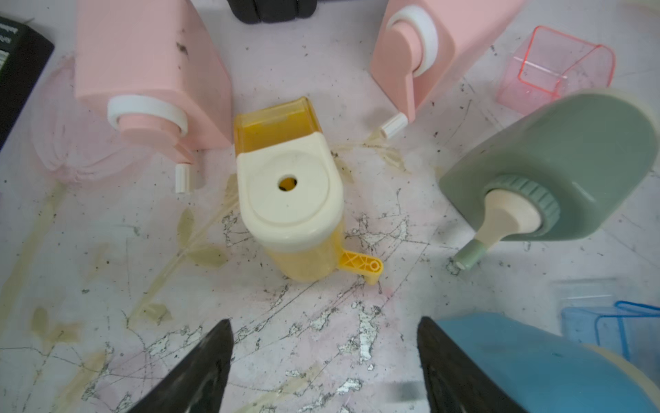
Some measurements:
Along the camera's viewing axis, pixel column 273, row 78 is 196 millimetres out.
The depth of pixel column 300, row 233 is 94 millimetres.
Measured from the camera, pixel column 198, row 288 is 169 millimetres away.
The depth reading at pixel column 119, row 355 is 161 millimetres.
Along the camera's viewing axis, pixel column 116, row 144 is 183 millimetres out.
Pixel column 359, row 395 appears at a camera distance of 162 millimetres.
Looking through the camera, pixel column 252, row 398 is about 160 millimetres away.
